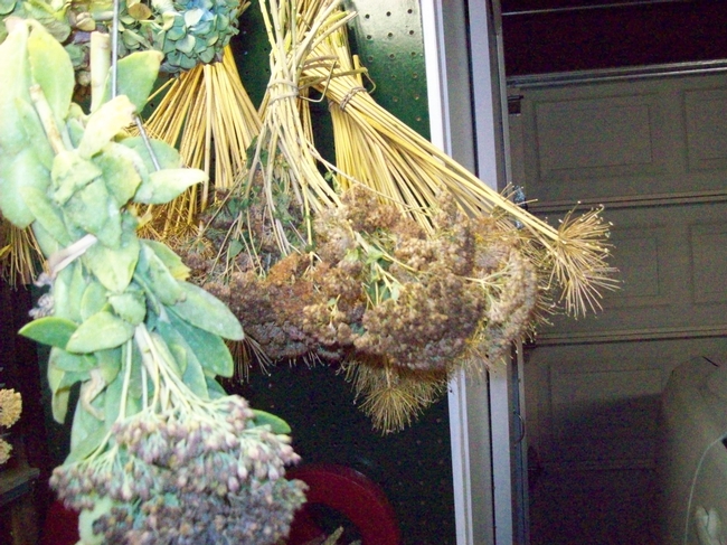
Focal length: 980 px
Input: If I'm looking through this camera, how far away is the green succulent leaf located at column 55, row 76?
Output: It's roughly 60.8 cm from the lens.
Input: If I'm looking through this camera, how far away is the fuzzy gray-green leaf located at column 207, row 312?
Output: It's roughly 62.6 cm from the lens.
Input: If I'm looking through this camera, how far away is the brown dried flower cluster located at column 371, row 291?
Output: It's roughly 88.6 cm from the lens.
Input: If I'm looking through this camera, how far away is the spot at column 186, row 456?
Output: It's roughly 57.6 cm from the lens.
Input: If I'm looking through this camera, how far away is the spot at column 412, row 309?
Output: It's roughly 81.0 cm from the lens.
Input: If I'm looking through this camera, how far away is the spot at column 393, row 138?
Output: It's roughly 102.1 cm from the lens.
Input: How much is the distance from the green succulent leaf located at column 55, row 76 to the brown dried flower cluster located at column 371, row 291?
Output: Just about 36.8 cm.
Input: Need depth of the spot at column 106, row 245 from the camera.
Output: The camera is 60.8 cm from the spot at column 106, row 245.
